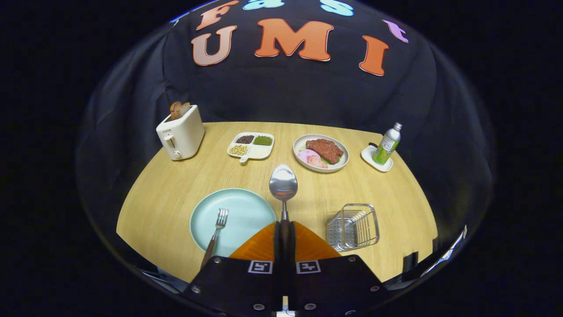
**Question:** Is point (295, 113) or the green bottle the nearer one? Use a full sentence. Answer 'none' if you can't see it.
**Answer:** Weighing point (295, 113) against the green bottle for camera distance, the nearer is the green bottle.

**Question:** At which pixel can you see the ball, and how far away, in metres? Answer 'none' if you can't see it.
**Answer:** none

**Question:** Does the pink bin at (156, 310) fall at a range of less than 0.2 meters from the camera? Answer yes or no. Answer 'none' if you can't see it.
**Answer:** none

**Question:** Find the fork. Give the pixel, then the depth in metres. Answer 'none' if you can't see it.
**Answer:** (215, 235), 0.25 meters

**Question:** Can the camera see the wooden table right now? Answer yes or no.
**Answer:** yes

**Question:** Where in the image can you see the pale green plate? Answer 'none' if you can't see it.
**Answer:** (239, 209)

